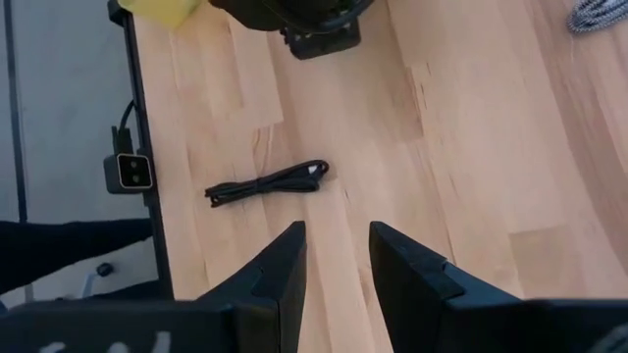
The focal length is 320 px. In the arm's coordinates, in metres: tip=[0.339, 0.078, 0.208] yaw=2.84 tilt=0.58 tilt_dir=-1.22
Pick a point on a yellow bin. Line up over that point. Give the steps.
Yellow bin: at (173, 16)
Going straight down, the gripper lands at: (404, 217)
Offset right in the image ≈ -0.277 m
Offset up in the image ≈ 0.254 m
Image right, in the arm's axes = (cos(yaw), sin(yaw)) = (cos(2.84), sin(2.84)) = (-0.955, 0.297)
Image up, in the arm's axes = (-sin(yaw), cos(yaw)) = (-0.297, -0.955)
Move = offset right × image right + offset up × image up = -0.277 × (-0.955, 0.297) + 0.254 × (-0.297, -0.955) = (0.189, -0.325) m
Target = tip + move = (0.339, 0.078) + (0.189, -0.325) = (0.528, -0.247) m
Distance to move = √(0.189² + (-0.325)²) = 0.376 m
Lined up to begin with (within 0.02 m)? 0.376 ≥ 0.02, so no
